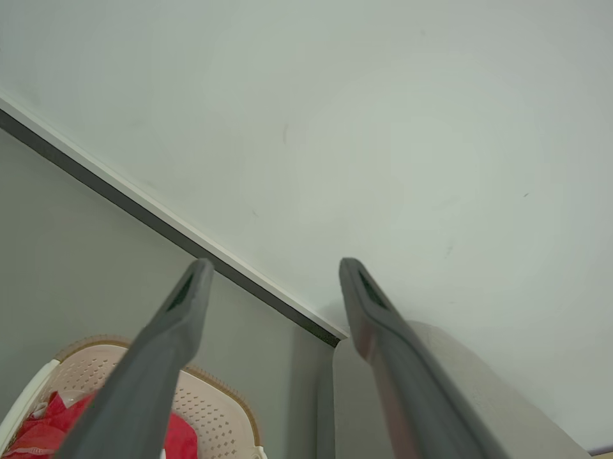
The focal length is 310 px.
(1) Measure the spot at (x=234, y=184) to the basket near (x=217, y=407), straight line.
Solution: 0.399 meters.
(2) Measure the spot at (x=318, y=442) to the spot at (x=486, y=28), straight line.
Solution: 0.770 meters.
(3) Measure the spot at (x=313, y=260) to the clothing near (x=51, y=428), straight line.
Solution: 0.550 meters.
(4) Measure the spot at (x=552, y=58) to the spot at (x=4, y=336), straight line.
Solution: 0.885 meters.
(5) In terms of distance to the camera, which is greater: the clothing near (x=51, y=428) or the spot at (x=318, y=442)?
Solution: The spot at (x=318, y=442).
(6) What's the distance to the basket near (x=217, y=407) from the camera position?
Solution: 0.437 meters.
